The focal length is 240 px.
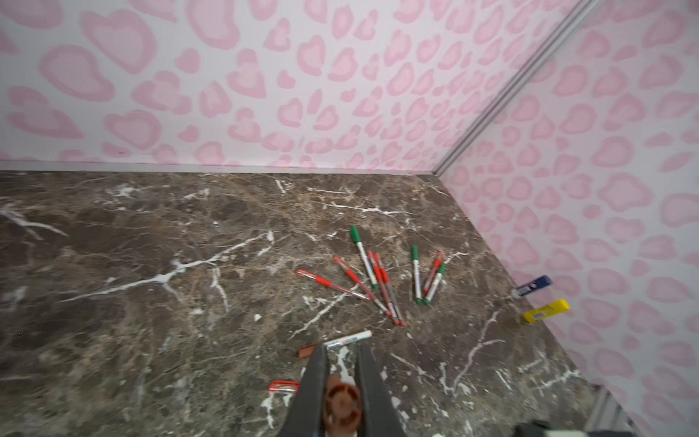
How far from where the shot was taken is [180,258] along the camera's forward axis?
1.240 feet

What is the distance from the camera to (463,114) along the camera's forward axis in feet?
2.50

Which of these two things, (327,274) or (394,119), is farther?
(394,119)

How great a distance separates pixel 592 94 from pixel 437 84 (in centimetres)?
38.3

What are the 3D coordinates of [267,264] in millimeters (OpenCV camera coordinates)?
(-128, 77, 433)

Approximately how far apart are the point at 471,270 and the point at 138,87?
80.0cm

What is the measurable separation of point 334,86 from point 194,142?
0.30 meters

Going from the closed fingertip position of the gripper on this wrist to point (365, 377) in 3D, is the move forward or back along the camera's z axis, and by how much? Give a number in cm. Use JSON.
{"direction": "back", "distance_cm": 2.0}

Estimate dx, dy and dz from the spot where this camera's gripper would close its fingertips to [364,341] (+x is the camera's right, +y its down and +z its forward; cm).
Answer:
(4.3, 15.0, 33.4)

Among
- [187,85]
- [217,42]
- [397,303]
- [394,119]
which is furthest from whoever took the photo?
[394,119]

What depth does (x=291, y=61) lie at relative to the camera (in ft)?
1.43

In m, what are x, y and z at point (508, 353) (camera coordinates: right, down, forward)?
(0.385, 0.289, 0.557)

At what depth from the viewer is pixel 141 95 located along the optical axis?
0.38 meters

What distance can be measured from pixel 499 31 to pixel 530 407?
0.77 metres

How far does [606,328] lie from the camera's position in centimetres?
63.1

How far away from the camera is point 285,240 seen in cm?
47.6

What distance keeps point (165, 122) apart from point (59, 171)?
6.45 inches

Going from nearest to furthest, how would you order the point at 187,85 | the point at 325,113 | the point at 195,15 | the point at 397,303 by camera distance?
1. the point at 195,15
2. the point at 187,85
3. the point at 397,303
4. the point at 325,113

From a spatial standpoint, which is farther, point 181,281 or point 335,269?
point 335,269

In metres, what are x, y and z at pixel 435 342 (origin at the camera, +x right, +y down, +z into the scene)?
(0.190, 0.233, 0.489)

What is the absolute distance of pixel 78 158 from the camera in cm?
40.9

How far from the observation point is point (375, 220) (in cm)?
62.6

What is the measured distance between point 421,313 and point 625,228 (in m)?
0.55

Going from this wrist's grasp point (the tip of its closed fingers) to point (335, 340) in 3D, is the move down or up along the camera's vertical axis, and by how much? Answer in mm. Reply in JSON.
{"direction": "down", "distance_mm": 135}

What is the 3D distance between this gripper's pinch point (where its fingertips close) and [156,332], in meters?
0.34

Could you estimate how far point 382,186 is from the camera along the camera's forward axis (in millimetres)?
725

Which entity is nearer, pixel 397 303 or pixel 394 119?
pixel 397 303
